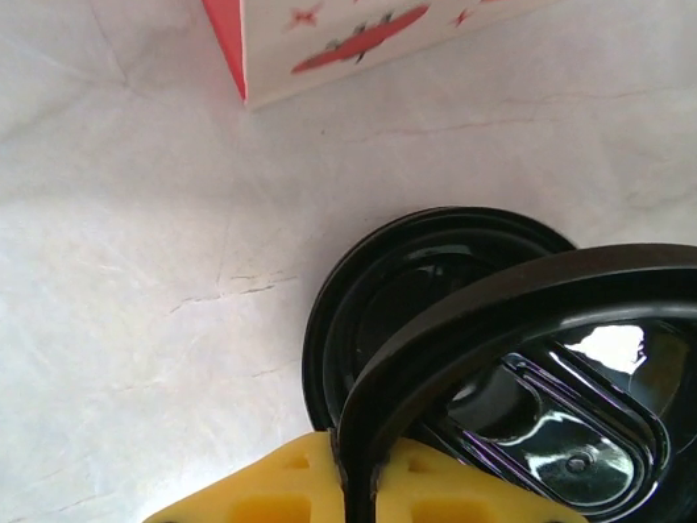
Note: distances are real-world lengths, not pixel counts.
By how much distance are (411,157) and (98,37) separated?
0.325 feet

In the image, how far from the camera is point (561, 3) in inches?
6.81

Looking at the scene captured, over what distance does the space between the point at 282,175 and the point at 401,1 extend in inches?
2.60

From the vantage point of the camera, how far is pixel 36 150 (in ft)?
0.489

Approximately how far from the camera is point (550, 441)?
0.105m

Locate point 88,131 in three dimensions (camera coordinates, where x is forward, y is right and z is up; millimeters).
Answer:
(151, -75, 38)

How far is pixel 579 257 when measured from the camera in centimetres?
7.2

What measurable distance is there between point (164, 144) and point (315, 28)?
0.070m

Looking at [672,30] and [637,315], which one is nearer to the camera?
[637,315]

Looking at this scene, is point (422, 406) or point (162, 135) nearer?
point (422, 406)

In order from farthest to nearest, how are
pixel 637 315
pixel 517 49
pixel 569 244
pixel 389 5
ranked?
pixel 517 49
pixel 569 244
pixel 389 5
pixel 637 315

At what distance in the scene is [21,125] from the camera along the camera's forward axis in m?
0.148

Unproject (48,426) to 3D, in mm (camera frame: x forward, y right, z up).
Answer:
(157, -91, -50)

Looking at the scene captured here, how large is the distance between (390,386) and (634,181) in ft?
0.503

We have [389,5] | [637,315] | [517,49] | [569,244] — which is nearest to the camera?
[637,315]

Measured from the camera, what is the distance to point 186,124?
15.6 centimetres

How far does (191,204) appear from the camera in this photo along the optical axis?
6.22 inches

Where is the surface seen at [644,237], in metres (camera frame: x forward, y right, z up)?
(0.187, 0.109, 0.009)

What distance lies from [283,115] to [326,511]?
0.404 feet

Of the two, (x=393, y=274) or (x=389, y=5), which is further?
(x=393, y=274)

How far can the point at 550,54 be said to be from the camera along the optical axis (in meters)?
0.174

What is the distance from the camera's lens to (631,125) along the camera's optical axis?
0.182m

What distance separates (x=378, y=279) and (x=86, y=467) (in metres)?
0.109
